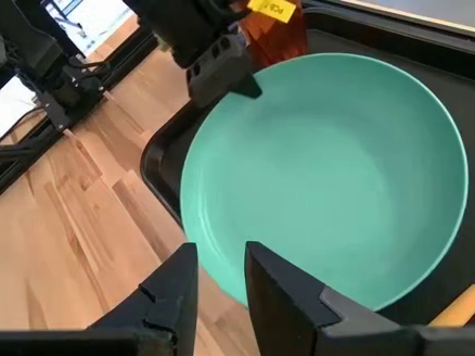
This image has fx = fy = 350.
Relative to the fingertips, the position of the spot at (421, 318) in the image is lower.
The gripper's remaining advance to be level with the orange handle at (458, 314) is 0.129 m.
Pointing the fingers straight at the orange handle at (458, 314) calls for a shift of 0.200 m right and 0.128 m down.
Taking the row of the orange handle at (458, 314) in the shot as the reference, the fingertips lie above it.
